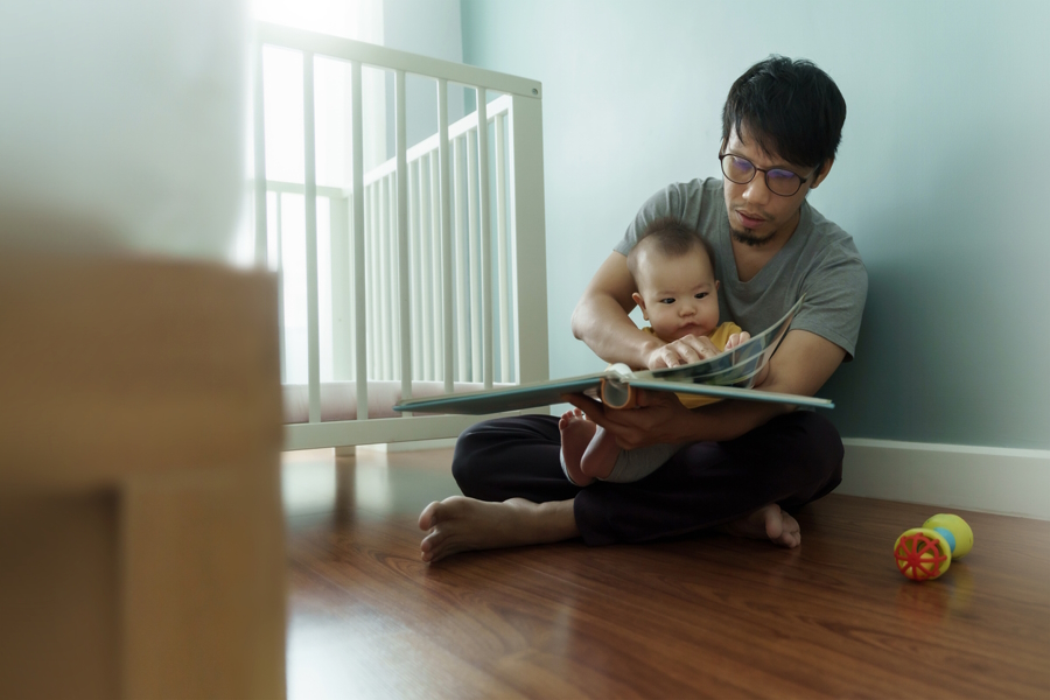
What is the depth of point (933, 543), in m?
0.729
